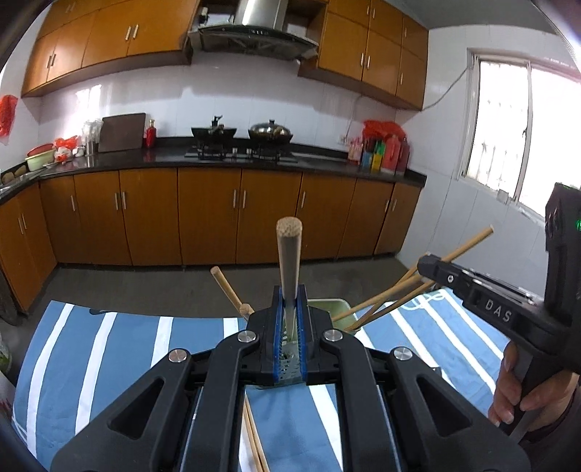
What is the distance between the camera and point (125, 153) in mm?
1221

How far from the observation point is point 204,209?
129.0 centimetres

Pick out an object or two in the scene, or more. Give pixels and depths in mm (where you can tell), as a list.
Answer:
- wooden chopstick (289,254)
- green perforated utensil holder (336,309): 311 mm

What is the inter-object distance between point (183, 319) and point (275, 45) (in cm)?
167.7

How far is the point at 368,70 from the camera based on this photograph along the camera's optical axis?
4.348ft

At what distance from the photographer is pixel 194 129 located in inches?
49.16

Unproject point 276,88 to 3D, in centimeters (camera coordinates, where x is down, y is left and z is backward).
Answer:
(-120.7, 10.7, -155.9)

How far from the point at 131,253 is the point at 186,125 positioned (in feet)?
3.441

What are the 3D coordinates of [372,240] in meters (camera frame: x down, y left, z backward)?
(0.038, -0.718, -1.855)

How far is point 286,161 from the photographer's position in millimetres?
1431

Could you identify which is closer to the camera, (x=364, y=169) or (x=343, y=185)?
(x=343, y=185)

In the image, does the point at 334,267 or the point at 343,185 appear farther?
the point at 334,267

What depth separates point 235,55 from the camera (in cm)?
131.8

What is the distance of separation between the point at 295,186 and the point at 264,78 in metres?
0.990

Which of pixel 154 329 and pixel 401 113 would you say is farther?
pixel 401 113

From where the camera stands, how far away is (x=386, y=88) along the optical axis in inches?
56.68

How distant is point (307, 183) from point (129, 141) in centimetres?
143.2

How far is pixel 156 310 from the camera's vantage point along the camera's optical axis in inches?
42.94
